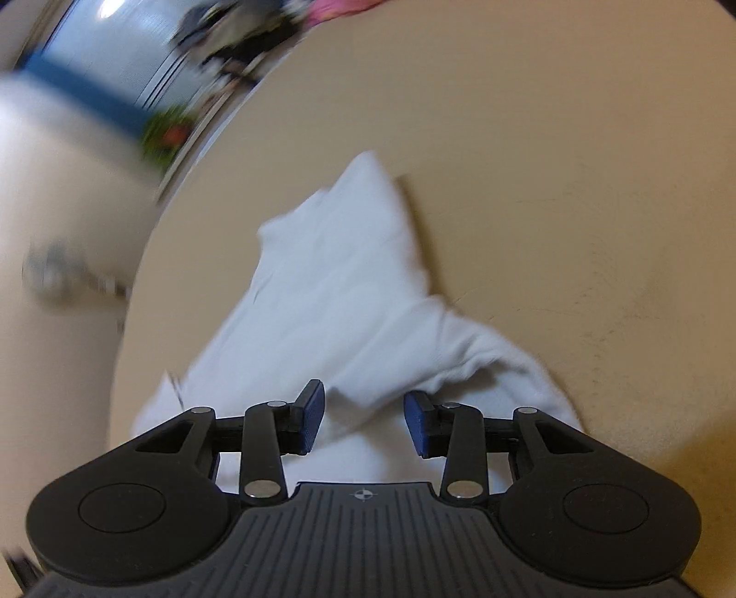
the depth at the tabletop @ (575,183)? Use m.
About 0.146 metres.
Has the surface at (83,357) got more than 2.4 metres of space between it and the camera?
No.
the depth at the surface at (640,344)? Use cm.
About 10.4 centimetres.
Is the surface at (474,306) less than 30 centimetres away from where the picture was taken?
Yes.
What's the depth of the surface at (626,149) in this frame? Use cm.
About 12.9 centimetres.
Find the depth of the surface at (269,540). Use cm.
About 4.5 centimetres.
